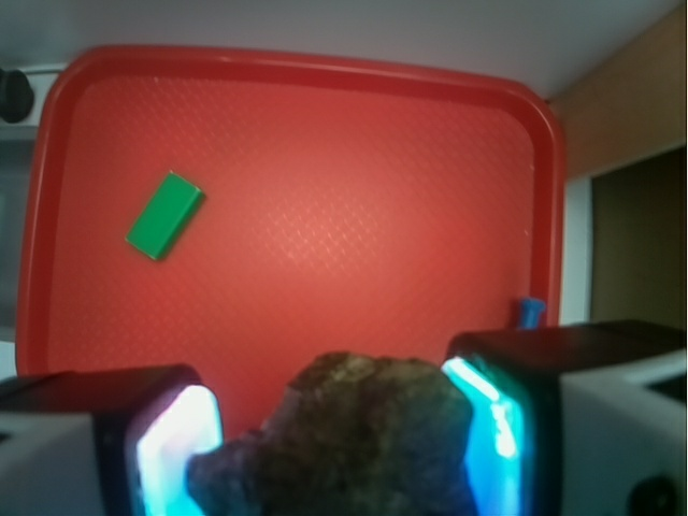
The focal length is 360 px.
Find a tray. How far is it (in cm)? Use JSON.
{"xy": [323, 75], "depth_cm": 27.1}
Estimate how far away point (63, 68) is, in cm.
27.2
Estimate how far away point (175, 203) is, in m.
0.261
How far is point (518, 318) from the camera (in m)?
0.278
